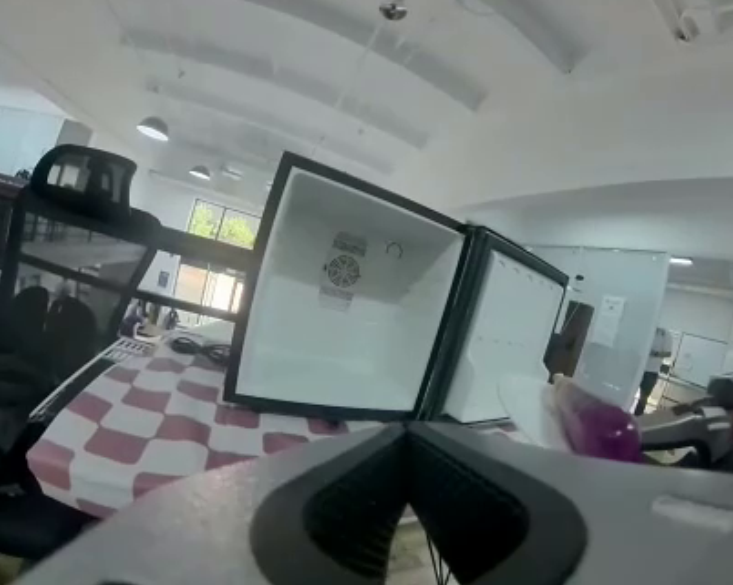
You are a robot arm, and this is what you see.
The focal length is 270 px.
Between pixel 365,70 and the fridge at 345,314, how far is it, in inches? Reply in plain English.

From the fridge at 345,314 to pixel 365,70 it is 143.9in.

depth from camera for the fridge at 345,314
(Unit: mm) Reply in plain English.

From the lens, the fridge at 345,314 is about 749mm away.

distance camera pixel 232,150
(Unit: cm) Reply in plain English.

Relative to the camera, pixel 232,150 sits at a depth of 441.0cm.

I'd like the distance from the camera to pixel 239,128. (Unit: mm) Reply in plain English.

Pixel 239,128 is at a depth of 4179mm.

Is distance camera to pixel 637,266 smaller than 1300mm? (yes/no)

no

